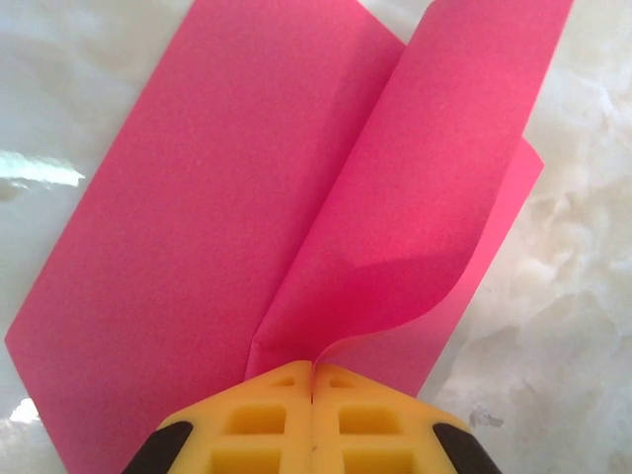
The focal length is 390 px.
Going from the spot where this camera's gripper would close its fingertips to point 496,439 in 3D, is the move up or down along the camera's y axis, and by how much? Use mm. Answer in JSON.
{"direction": "down", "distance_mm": 31}

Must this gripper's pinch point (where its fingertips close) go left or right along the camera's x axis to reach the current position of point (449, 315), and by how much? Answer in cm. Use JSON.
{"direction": "right", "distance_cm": 3.9}

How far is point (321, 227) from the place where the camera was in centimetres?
9.1

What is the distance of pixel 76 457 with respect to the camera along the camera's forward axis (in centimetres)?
8.2

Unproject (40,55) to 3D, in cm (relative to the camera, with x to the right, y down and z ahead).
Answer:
(-4.8, -3.3, 6.8)

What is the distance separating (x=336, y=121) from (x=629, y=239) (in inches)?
4.56

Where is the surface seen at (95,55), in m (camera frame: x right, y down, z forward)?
(-0.039, -0.034, 0.071)

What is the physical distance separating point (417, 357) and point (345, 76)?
0.076m

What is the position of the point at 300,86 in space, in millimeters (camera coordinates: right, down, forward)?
(-2, -34, 85)

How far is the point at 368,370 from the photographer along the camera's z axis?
0.103m

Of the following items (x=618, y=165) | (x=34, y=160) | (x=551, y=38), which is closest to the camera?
(x=34, y=160)

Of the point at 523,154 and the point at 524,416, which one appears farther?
the point at 524,416

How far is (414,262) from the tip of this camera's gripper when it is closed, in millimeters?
39

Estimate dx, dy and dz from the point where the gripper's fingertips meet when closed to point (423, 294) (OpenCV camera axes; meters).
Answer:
(0.029, -0.020, 0.009)

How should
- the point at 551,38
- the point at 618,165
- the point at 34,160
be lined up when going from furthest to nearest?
the point at 618,165
the point at 551,38
the point at 34,160

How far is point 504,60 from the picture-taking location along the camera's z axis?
87 mm

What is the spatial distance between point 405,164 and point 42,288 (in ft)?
0.263

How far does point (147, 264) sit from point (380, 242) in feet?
0.173

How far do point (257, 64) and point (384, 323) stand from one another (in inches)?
2.70

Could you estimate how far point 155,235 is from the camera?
0.080 meters

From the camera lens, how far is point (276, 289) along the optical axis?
0.091 metres

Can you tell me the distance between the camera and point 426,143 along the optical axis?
0.089 meters

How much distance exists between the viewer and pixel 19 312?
7.4cm

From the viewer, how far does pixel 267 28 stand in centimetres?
8.0

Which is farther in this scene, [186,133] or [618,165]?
[618,165]

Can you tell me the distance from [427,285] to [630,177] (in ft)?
0.281
